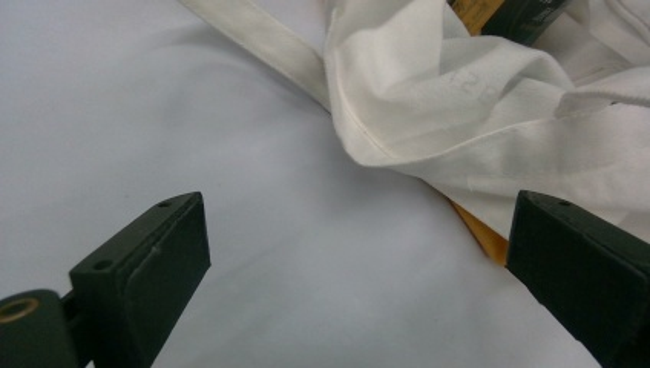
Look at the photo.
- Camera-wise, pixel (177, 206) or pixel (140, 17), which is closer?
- pixel (177, 206)
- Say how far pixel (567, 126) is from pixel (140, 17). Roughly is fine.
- about 0.22 metres
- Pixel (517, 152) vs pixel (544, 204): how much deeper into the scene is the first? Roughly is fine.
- about 0.06 metres
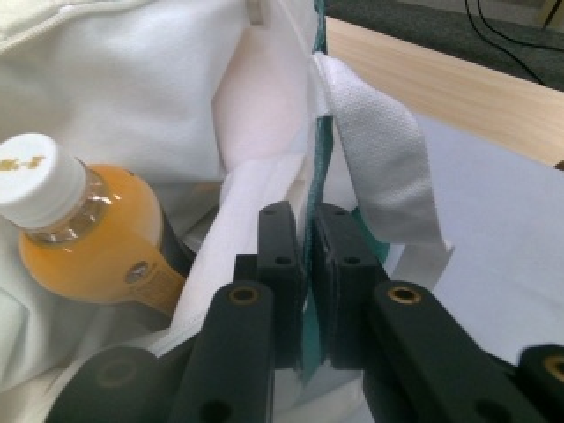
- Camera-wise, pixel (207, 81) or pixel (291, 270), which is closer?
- pixel (291, 270)
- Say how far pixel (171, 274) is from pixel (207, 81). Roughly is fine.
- about 0.10 metres
